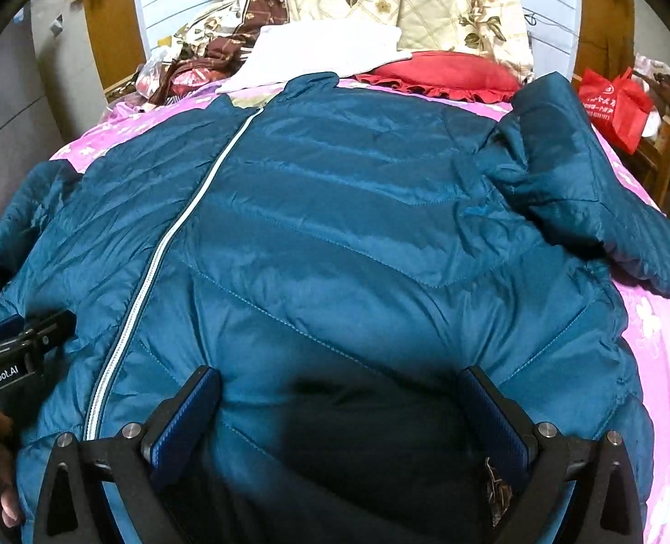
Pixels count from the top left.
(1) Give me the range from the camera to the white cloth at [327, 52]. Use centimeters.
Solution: ~47 cm
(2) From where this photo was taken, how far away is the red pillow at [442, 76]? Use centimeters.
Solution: ~40 cm
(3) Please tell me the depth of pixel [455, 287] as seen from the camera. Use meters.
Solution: ~0.12 m
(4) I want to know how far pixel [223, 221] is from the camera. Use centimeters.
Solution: ~16 cm
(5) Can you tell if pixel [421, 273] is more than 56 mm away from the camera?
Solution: yes
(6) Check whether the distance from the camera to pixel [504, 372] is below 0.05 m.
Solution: no
